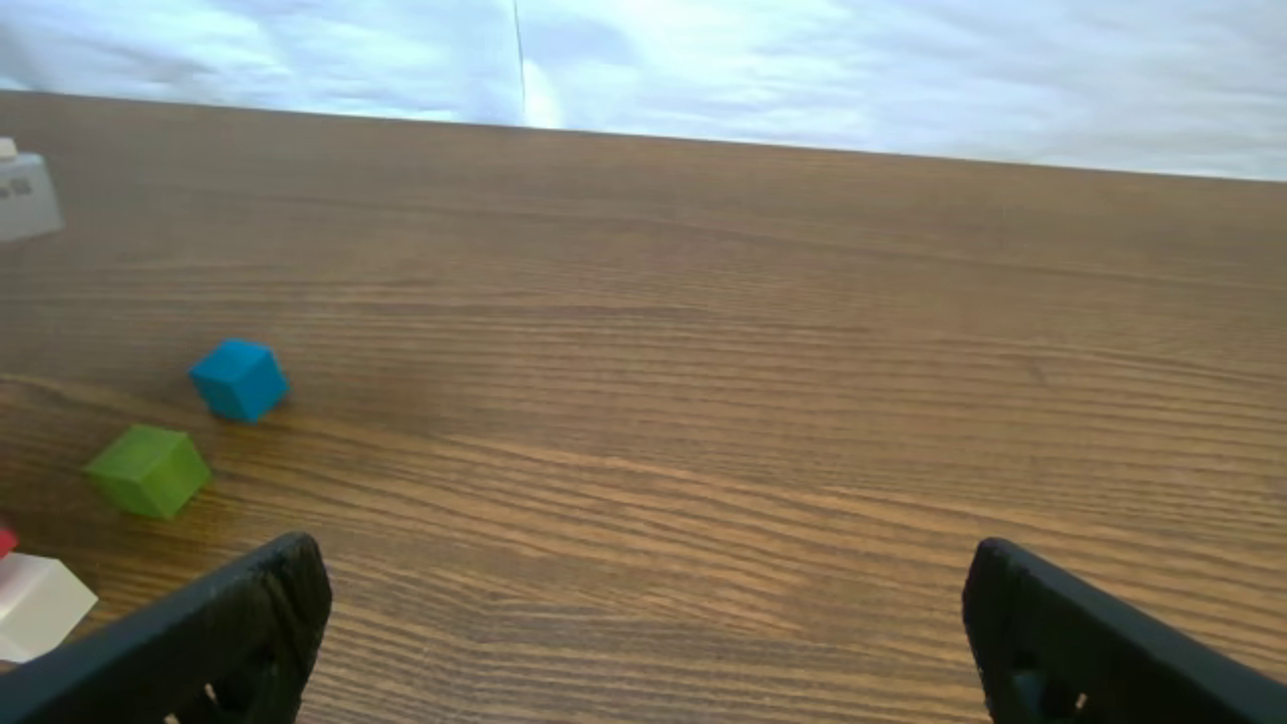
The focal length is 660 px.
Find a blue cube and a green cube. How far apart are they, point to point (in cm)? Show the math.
Blue cube: at (238, 379), depth ~ 30.3 cm
Green cube: at (149, 473), depth ~ 26.0 cm
Offset in the image plane ~ 3.8 cm
Depth offset = 30.3 - 26.0 = 4.3 cm
Straight-line distance = sqrt(offset in the image plane**2 + depth offset**2) = sqrt(3.8**2 + 4.3**2) = 5.7 cm
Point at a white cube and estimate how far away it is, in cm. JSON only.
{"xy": [47, 600], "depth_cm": 22.4}
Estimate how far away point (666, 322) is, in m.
0.376
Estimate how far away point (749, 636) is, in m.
0.236
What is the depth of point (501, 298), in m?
0.395
